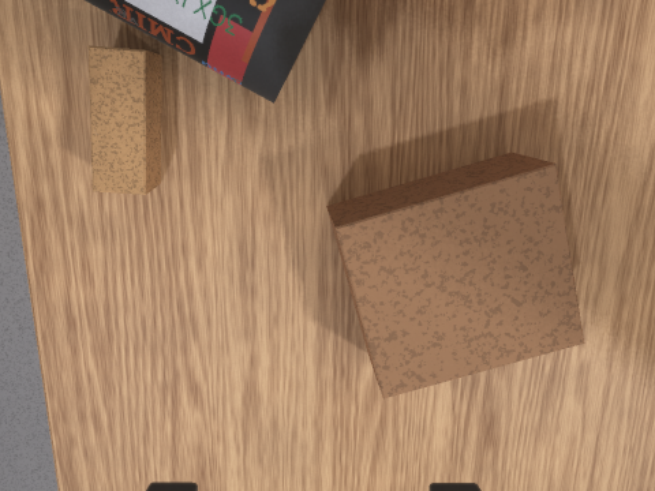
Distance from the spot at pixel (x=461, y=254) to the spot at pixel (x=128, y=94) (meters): 0.15 metres
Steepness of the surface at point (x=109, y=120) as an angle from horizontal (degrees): 0°
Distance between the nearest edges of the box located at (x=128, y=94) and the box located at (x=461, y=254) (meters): 0.08 metres
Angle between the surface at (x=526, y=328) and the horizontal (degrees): 0°
